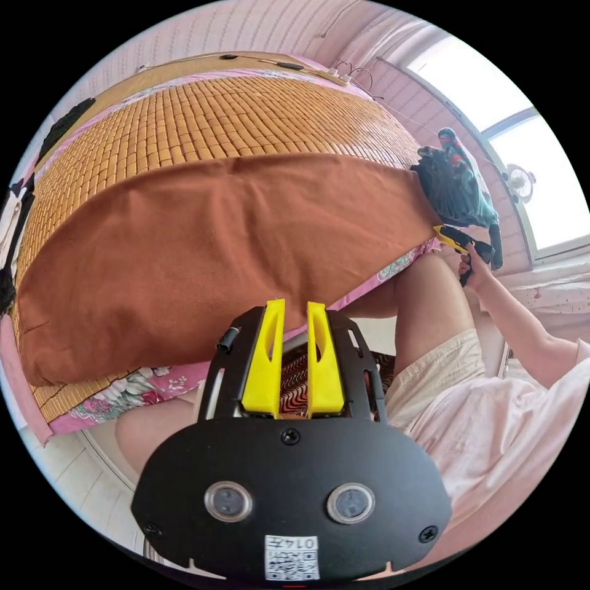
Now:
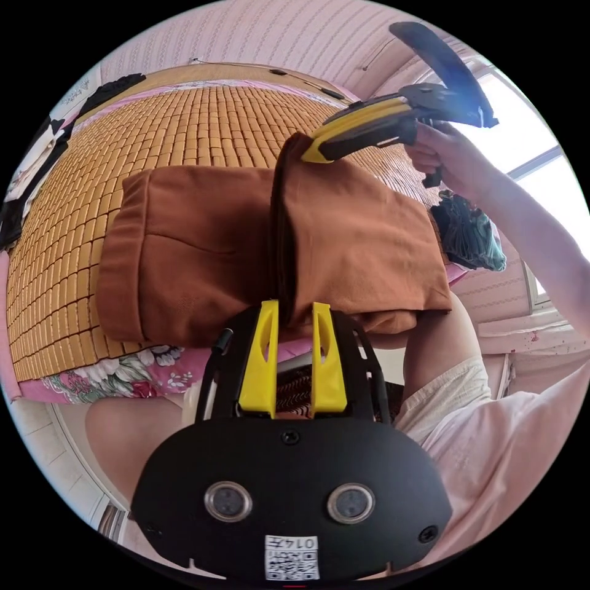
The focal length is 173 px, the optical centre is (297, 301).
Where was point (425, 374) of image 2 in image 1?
[417, 347]
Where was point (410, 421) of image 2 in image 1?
[404, 396]
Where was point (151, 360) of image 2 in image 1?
[150, 373]
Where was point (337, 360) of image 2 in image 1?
moved
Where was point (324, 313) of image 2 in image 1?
moved
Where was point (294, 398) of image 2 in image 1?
[295, 378]
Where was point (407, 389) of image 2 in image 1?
[399, 361]
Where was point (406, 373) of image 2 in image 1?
[398, 344]
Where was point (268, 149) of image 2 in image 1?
[217, 144]
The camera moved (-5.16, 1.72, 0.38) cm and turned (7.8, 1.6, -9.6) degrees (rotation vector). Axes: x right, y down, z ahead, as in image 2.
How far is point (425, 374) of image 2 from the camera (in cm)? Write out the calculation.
Match in image 1: (417, 347)
Lens distortion: too large to triangulate
Estimated depth: about 27.3 cm
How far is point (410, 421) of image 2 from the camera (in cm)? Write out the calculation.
Match in image 1: (404, 396)
Lens distortion: too large to triangulate
Estimated depth: about 22.4 cm
